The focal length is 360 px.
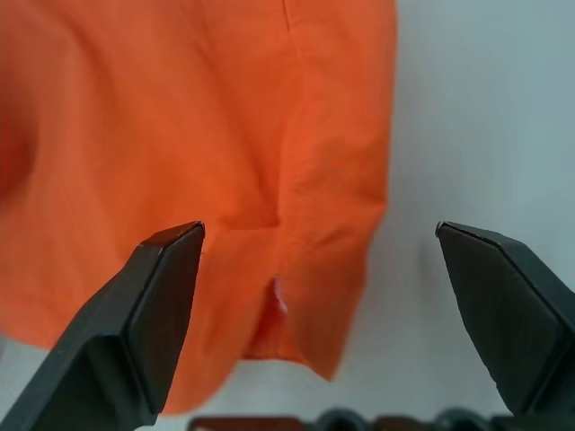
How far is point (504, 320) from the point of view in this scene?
7.5 centimetres

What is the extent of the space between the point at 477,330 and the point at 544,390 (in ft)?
0.070

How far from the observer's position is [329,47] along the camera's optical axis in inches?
4.16

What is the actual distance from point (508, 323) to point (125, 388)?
0.255ft

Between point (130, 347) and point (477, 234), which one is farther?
point (477, 234)

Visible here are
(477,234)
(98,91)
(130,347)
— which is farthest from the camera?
(98,91)

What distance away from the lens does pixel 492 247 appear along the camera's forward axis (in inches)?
3.11

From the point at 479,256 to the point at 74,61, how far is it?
164 mm

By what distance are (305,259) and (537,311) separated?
5.0 cm

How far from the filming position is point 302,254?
91 millimetres

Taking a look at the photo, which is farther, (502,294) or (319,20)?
(319,20)

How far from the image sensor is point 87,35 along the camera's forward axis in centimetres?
14.6

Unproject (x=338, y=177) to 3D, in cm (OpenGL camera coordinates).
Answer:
(1.4, 1.0, -9.5)

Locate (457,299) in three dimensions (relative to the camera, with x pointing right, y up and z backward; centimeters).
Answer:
(4.7, -2.3, -9.6)

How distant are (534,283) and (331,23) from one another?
8.8 cm

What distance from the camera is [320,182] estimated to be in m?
0.094

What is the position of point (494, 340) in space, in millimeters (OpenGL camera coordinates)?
(47, -29, -79)

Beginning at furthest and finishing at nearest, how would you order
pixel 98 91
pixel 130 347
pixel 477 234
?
1. pixel 98 91
2. pixel 477 234
3. pixel 130 347

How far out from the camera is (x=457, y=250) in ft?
0.310

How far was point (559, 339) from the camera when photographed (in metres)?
0.061

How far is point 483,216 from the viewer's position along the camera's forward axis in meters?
0.119

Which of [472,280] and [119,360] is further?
[472,280]

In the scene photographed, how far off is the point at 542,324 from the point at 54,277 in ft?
0.520
